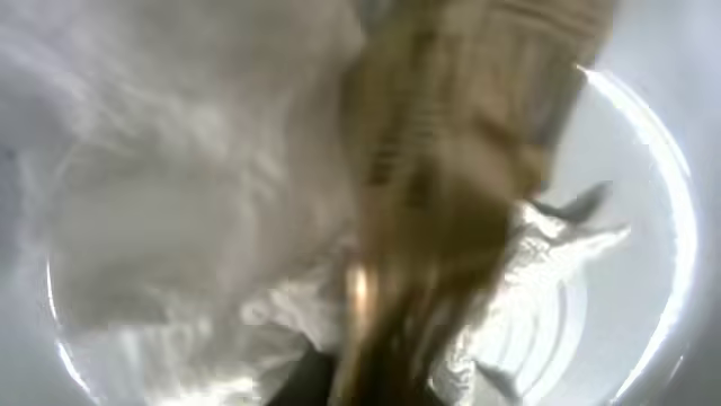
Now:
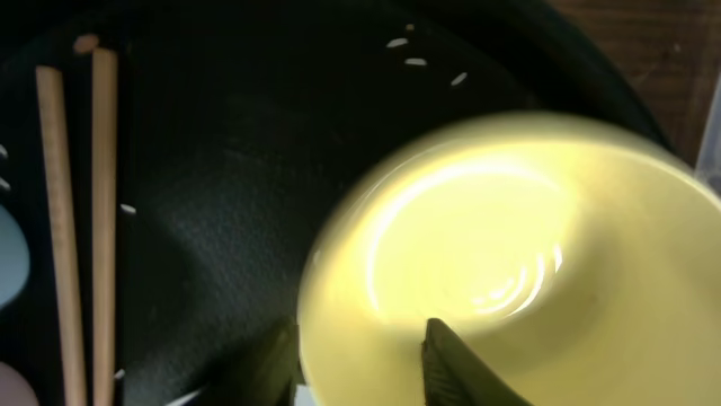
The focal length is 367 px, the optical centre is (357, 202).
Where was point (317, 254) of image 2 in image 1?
out of view
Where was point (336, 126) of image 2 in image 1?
out of view
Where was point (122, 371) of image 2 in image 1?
out of view
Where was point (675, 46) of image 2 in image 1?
out of view
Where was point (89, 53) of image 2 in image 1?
out of view
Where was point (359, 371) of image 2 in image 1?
out of view
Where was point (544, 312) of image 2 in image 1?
out of view
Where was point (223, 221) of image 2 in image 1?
out of view
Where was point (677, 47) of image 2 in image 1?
out of view
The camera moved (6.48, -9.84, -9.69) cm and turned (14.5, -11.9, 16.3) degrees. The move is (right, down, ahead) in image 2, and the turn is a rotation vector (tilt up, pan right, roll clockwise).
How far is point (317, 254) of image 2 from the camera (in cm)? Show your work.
Match in image 1: out of view, so can't triangulate
Estimated depth ≈ 15.0 cm
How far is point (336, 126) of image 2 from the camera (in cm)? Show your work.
Match in image 1: out of view, so can't triangulate
Estimated depth ≈ 14.0 cm
